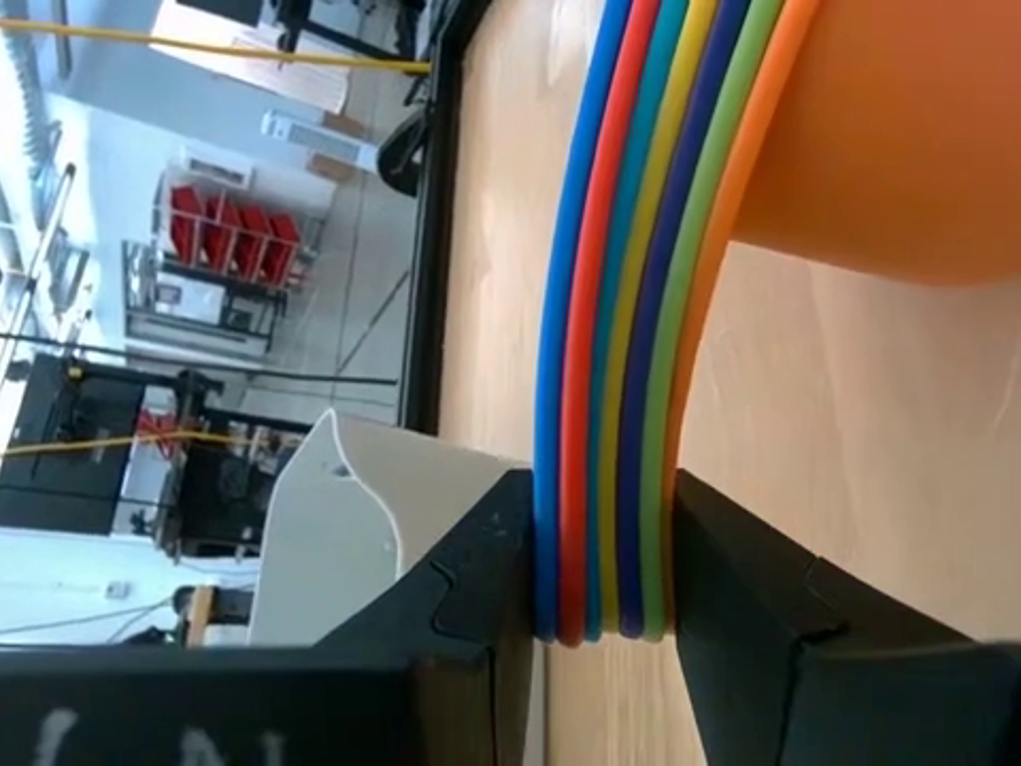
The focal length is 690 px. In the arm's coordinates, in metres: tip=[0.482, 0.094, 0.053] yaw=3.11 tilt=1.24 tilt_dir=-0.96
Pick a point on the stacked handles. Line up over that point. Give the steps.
Stacked handles: pixel (609, 575)
Spot straight below the gripper: (869, 560)
Offset right in the picture ≈ 0.013 m (measured in the arm's xy plane; from this camera angle, the point appears left of the landing spot)
Offset up in the picture ≈ -0.015 m
Picture right, in the arm's axes = (cos(yaw), sin(yaw)) = (cos(3.11), sin(3.11)) = (-1.000, 0.032)
Picture up, in the arm's axes = (-sin(yaw), cos(yaw)) = (-0.032, -1.000)
Move = offset right × picture right + offset up × picture up = 0.013 × (-1.000, 0.032) + (-0.015) × (-0.032, -1.000) = (-0.013, 0.015) m
New position = tip + move = (0.482, 0.094) + (-0.013, 0.015) = (0.469, 0.109) m
Length of the move = √((-0.013)² + 0.015²) = 0.01985 m
Lined up before the move (within 0.02 m)? 0.01985 < 0.02, so yes
